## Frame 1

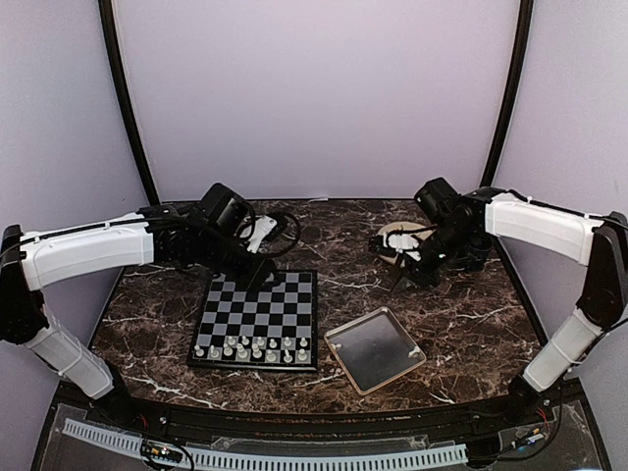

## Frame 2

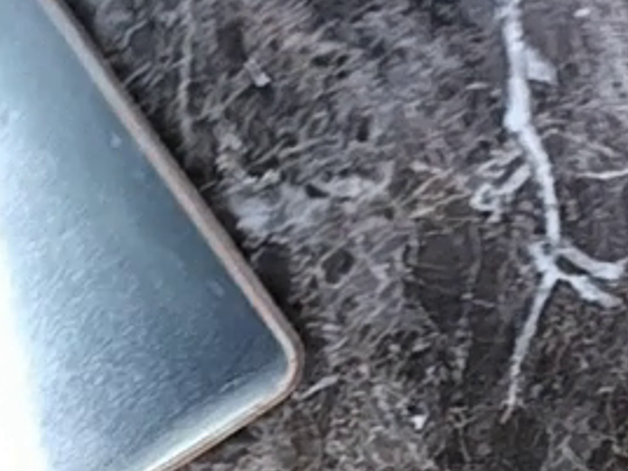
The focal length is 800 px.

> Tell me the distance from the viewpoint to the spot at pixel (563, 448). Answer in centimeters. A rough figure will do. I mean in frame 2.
24 cm
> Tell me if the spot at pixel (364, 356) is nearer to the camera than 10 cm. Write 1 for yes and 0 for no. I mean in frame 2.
0
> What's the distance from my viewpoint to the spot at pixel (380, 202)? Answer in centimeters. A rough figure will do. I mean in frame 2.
23 cm
